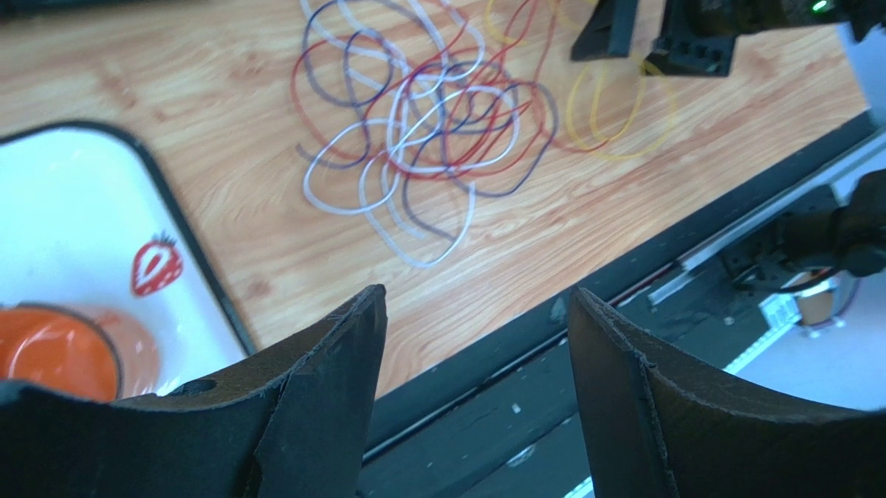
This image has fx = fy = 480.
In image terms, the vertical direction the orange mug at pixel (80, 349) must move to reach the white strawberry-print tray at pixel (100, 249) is up.
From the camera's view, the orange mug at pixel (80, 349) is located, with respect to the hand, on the left.
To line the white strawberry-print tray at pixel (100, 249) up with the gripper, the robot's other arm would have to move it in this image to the right.
